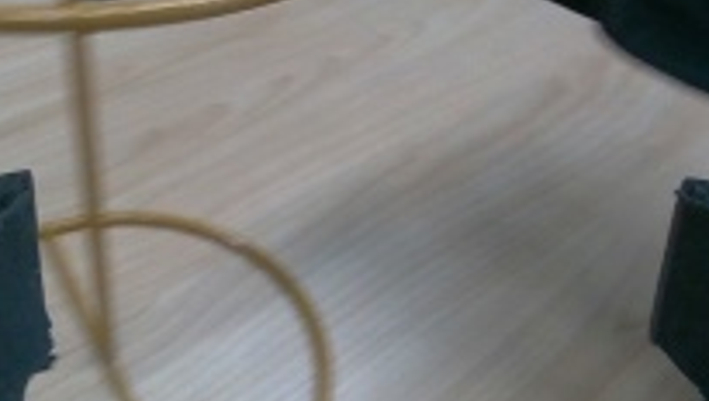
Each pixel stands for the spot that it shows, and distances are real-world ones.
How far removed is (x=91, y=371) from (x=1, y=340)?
0.648ft

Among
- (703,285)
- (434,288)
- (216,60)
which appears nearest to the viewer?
(703,285)

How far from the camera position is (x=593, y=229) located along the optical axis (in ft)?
1.191

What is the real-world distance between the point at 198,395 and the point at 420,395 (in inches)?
3.14

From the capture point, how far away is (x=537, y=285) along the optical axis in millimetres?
330

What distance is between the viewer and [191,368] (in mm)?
270

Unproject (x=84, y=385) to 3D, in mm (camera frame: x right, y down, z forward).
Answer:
(-96, 66, 258)

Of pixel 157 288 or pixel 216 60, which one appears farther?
pixel 216 60

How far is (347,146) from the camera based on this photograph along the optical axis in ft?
1.272

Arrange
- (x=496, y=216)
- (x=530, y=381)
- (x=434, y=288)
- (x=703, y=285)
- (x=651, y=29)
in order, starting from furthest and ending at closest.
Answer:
(x=496, y=216) > (x=434, y=288) > (x=530, y=381) > (x=651, y=29) > (x=703, y=285)

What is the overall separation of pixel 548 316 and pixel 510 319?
0.054ft

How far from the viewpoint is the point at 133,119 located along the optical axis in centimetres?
38.4

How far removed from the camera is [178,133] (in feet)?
1.246

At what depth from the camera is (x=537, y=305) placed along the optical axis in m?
0.320

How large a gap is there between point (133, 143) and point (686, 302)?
1.037 feet

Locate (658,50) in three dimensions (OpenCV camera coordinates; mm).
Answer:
(76, -38, 198)

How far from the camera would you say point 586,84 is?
0.468m

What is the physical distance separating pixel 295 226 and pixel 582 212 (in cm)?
13.9

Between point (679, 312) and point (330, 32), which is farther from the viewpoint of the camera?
point (330, 32)

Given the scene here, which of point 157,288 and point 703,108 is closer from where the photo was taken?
point 157,288

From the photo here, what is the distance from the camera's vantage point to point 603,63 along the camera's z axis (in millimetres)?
492

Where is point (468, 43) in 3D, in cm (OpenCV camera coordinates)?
(7.2, -10.2, 49.3)

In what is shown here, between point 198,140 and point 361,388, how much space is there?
0.538ft
